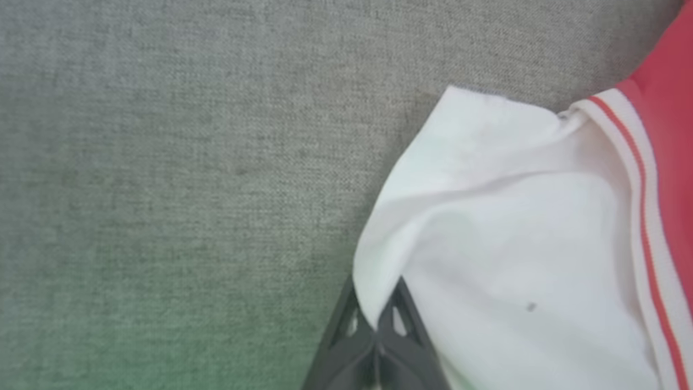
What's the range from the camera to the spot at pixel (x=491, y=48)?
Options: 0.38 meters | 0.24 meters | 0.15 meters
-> 0.15 meters
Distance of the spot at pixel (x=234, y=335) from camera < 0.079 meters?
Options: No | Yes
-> No
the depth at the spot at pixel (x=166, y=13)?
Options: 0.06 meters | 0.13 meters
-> 0.13 meters
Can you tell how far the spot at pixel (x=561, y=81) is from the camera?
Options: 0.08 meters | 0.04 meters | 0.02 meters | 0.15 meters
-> 0.15 meters
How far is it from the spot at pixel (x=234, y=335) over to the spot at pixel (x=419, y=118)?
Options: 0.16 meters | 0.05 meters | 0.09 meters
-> 0.09 meters
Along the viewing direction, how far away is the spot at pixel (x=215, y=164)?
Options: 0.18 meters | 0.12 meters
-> 0.12 meters
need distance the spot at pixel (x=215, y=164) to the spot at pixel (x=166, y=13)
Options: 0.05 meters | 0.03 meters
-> 0.05 meters
